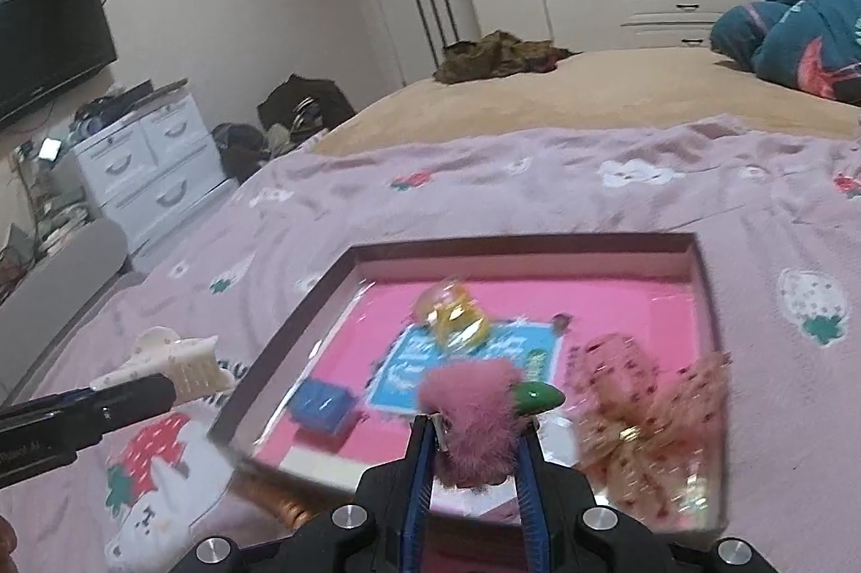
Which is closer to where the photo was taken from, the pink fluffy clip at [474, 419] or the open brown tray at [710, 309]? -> pink fluffy clip
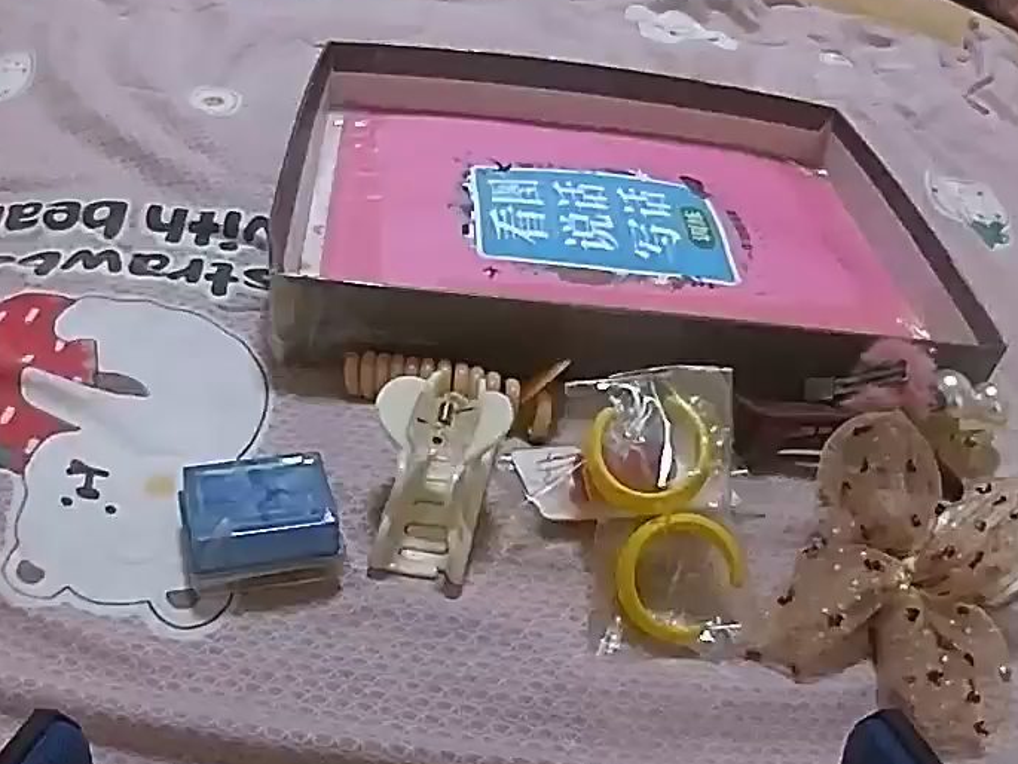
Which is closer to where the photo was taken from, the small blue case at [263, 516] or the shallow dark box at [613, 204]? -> small blue case
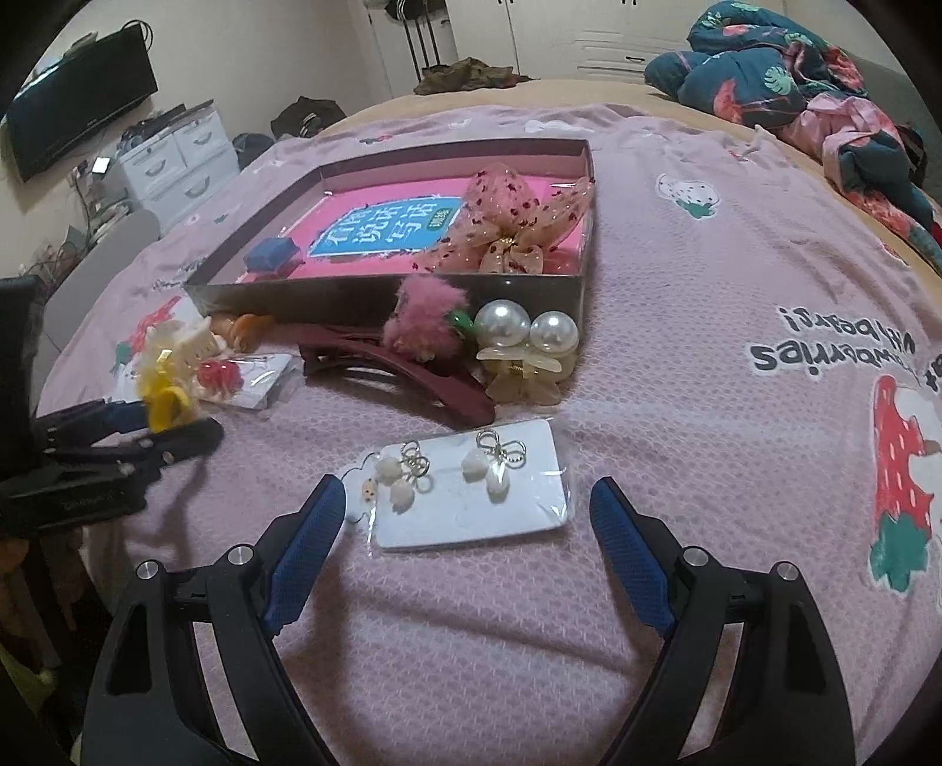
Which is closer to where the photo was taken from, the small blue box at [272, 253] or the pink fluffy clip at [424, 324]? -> pink fluffy clip
